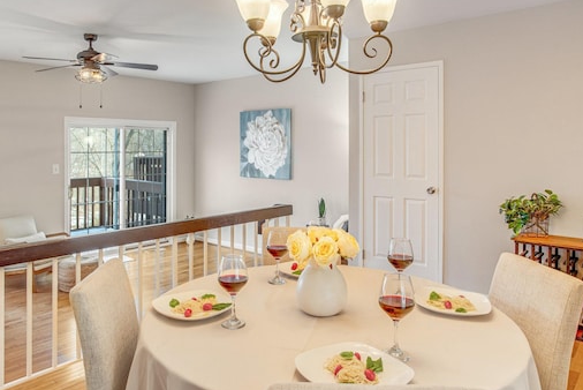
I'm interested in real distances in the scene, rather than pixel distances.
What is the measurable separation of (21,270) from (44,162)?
1450mm

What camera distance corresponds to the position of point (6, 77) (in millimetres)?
4937

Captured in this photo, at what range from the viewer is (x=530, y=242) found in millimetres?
3115

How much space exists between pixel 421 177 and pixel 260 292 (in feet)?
8.21

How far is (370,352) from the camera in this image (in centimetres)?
113

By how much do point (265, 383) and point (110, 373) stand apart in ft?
2.00

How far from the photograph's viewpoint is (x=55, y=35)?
3.91 meters

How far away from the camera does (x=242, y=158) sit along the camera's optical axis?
6296 mm

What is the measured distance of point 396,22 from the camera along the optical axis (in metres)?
3.63

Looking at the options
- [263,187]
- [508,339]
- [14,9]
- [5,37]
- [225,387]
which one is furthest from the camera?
[263,187]

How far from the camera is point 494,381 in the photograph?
105 cm

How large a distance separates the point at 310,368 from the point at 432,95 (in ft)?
10.3

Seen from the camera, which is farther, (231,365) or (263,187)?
(263,187)

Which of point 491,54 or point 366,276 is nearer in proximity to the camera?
point 366,276

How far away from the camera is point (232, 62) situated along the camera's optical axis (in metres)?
5.26

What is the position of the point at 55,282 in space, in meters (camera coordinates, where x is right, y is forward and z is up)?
(-1.29, 2.33, -0.47)

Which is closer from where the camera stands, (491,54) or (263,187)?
(491,54)

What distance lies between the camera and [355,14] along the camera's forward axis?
341 centimetres

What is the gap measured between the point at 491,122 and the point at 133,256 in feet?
15.6

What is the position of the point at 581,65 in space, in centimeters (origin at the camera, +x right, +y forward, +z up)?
(205, 313, 92)

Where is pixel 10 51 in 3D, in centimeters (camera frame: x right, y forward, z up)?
(-299, 449, 153)

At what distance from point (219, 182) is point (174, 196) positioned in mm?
761

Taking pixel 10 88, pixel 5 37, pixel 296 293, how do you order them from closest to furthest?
pixel 296 293, pixel 5 37, pixel 10 88
